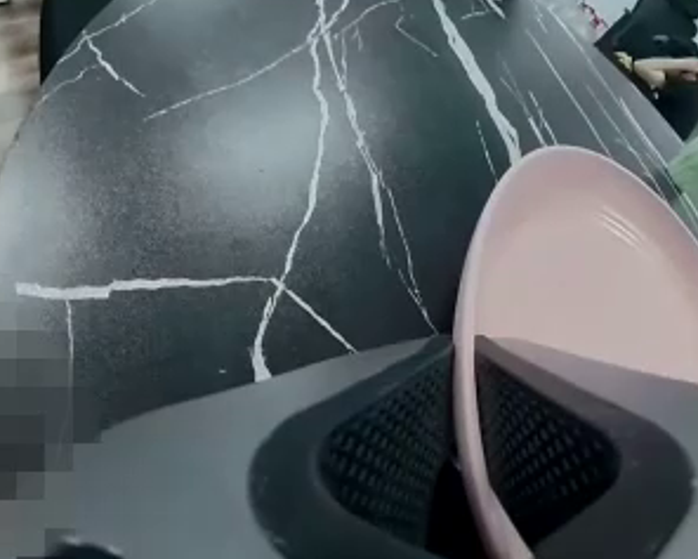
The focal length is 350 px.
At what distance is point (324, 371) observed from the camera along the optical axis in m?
0.101

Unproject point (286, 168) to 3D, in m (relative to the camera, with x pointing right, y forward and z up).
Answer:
(-0.024, 0.129, 0.039)

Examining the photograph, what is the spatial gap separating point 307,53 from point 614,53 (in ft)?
8.051

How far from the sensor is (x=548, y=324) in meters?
0.145

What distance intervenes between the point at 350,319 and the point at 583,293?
0.116 m

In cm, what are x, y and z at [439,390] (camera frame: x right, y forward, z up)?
(2.6, 10.9, -3.4)

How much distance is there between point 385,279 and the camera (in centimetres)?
12.9

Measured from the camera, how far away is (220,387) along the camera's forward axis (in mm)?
101

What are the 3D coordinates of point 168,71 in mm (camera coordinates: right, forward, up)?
(-75, 122, 74)

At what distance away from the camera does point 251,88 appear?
0.134 m

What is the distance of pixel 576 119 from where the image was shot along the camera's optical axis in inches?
9.71

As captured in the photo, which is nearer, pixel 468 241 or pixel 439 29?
pixel 468 241

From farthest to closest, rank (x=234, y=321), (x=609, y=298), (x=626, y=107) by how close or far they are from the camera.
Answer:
(x=626, y=107), (x=609, y=298), (x=234, y=321)

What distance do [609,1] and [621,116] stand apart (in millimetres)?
2586

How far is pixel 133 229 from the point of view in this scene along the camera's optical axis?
0.340 feet

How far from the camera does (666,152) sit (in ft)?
1.102

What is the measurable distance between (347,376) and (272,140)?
0.288 ft

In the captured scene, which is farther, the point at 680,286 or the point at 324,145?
the point at 680,286

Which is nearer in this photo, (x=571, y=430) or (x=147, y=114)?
(x=571, y=430)

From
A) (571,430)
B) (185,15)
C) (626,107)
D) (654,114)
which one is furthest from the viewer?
(654,114)

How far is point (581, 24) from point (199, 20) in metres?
2.729

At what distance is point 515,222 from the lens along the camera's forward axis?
145mm

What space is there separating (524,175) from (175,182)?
13.3 cm
